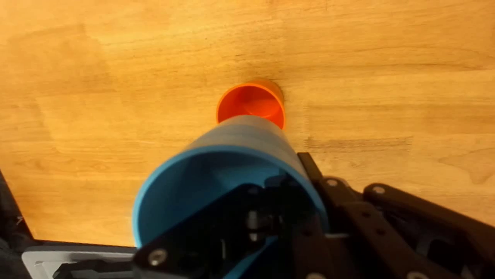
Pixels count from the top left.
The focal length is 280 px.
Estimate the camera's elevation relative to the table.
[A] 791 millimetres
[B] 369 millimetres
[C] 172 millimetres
[B] 369 millimetres
